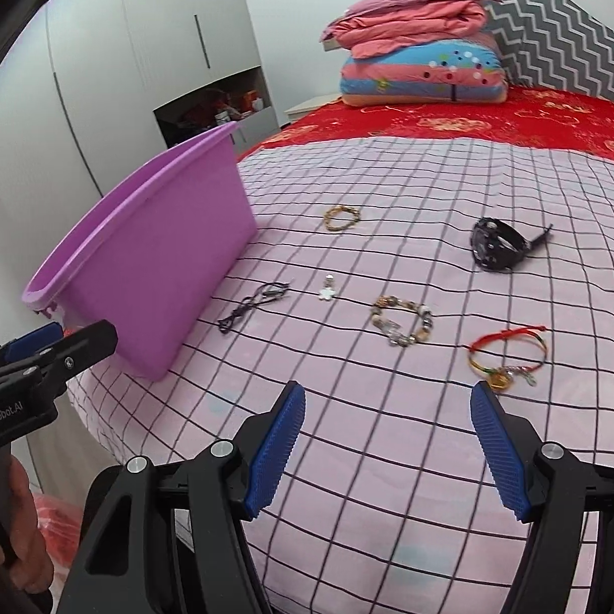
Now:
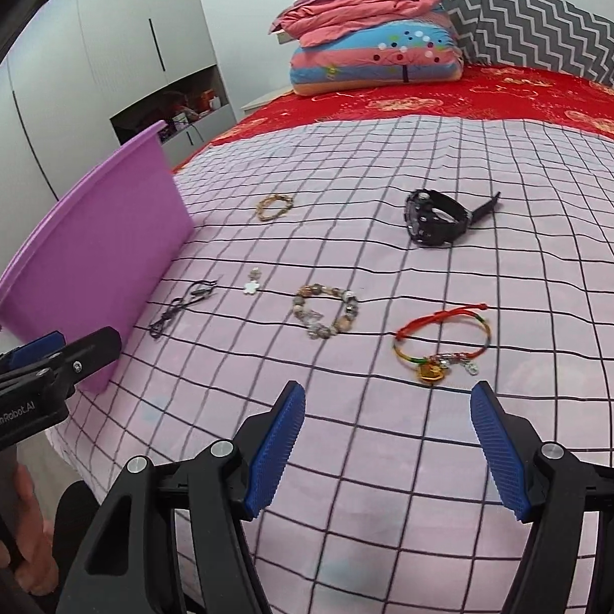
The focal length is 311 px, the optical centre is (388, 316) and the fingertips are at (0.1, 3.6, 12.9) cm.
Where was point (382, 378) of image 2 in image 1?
[458, 384]
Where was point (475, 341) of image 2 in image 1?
[534, 357]
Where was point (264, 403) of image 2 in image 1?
[347, 402]
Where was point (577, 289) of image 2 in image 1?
out of view
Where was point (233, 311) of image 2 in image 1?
[309, 315]
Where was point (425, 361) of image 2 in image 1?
[495, 371]
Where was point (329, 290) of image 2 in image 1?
[405, 303]
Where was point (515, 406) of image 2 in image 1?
[563, 413]
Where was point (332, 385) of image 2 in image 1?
[413, 388]
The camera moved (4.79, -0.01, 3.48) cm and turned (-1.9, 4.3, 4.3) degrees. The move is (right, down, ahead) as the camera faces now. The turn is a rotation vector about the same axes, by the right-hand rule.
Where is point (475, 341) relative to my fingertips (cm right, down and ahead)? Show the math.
In image 1: (534, 357)
Lens distortion: too large to triangulate
Depth by eye ≈ 23.4 cm
Right of the camera ≈ 6.8 cm
Down from the camera ≈ 2.0 cm
Offset = (right, down, depth) - fingertips = (6.8, 2.0, 23.4) - (0.1, 3.6, 12.9) = (6.7, -1.6, 10.5) cm
If I closed now, would that point be between the fingertips? no
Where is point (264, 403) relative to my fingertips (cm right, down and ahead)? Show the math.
In image 1: (347, 402)
Lens distortion: too large to triangulate
Depth by eye ≈ 22.1 cm
Right of the camera ≈ -9.6 cm
Down from the camera ≈ 6.8 cm
Offset = (right, down, depth) - fingertips = (-9.6, 6.8, 22.1) - (0.1, 3.6, 12.9) = (-9.7, 3.2, 9.2) cm
If I closed now, would that point be between the fingertips? no
